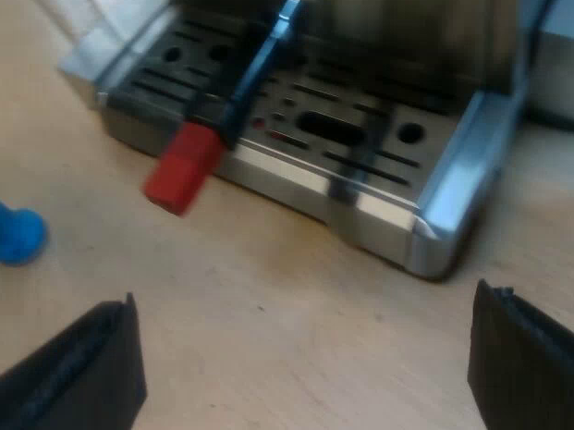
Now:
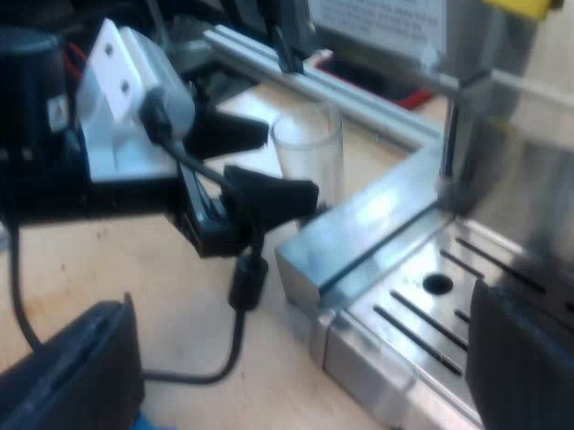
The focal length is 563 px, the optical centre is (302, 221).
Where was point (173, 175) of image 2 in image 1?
out of view
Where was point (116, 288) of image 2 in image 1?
out of view
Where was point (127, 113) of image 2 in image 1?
out of view
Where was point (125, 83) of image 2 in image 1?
out of view
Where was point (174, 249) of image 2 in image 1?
out of view
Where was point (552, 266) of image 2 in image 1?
[247, 22]
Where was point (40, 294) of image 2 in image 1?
out of view
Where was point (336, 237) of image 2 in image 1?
[102, 45]
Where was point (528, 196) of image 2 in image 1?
out of view
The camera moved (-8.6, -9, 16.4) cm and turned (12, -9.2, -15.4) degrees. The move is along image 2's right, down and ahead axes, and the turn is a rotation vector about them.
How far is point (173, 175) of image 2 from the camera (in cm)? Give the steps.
Match in image 1: out of view, so can't triangulate
Depth ≈ 33.8 cm
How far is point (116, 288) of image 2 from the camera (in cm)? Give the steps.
Match in image 1: out of view, so can't triangulate
Depth ≈ 46.7 cm
